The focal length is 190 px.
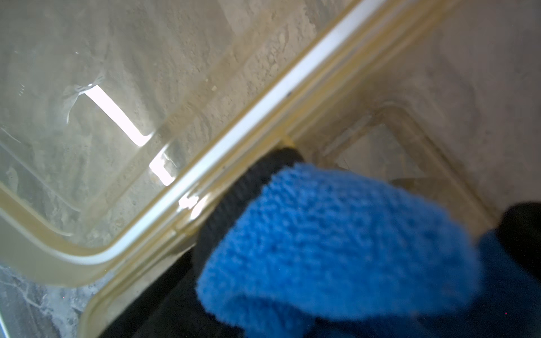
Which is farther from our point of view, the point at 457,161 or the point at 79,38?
the point at 79,38

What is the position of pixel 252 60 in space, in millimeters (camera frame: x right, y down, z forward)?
(-4, -56, 107)

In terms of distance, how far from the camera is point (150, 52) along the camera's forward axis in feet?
0.40

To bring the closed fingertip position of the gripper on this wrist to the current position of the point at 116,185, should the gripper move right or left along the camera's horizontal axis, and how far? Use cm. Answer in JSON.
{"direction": "left", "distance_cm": 10.4}

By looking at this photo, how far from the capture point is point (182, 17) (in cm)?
11.5

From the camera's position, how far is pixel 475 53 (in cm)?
8.3

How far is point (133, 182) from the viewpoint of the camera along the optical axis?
132 mm

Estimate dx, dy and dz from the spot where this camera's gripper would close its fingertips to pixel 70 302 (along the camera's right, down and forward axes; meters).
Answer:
(-0.160, 0.057, 0.064)

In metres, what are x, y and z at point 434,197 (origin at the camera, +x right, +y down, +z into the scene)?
(0.085, 0.014, 0.091)

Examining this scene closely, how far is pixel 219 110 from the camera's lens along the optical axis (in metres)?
0.11

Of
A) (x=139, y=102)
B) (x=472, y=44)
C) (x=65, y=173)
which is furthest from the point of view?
(x=65, y=173)

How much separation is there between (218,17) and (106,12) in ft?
0.28

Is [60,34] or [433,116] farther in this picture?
[60,34]

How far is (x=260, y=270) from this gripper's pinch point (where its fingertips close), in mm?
50

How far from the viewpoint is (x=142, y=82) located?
0.412 feet

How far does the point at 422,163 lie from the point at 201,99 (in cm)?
12.3

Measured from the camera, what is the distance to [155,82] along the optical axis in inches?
4.85

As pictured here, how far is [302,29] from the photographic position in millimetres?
99

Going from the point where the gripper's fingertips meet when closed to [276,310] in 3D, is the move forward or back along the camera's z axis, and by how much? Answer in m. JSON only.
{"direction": "back", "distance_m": 0.045}

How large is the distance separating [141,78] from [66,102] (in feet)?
0.23

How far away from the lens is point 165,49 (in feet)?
0.39

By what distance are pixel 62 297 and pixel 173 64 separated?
0.669ft

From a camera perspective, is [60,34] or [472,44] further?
[60,34]

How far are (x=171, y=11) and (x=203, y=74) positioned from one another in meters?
0.04

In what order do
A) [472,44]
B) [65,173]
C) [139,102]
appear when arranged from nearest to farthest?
[472,44], [139,102], [65,173]

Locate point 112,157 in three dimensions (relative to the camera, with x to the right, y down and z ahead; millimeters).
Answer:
(-105, -6, 135)

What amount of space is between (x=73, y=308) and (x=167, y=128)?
16.9cm
